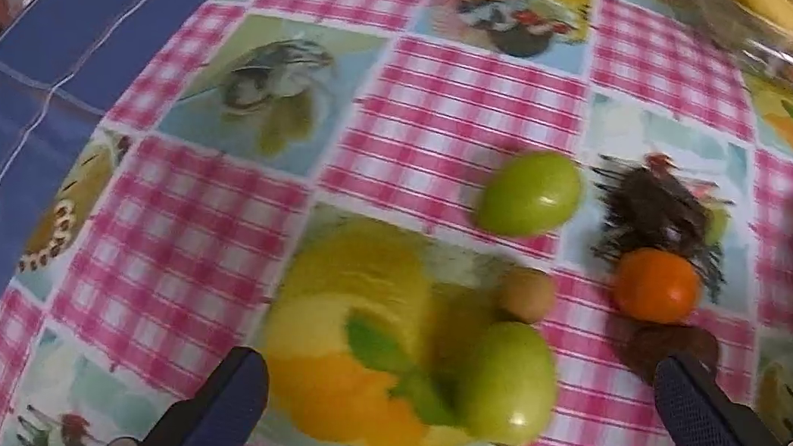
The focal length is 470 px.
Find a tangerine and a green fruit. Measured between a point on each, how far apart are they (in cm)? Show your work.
Tangerine: at (657, 288), depth: about 18.2 cm
Green fruit: at (531, 195), depth: about 20.0 cm
Offset across the image: about 6.6 cm
Depth offset = 20.0 - 18.2 = 1.8 cm
Total distance = sqrt(offset across the image^2 + depth offset^2) = sqrt(6.6^2 + 1.8^2) = 6.8 cm
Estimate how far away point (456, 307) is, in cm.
20.4
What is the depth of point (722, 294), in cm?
21.7
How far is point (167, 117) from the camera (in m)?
0.240
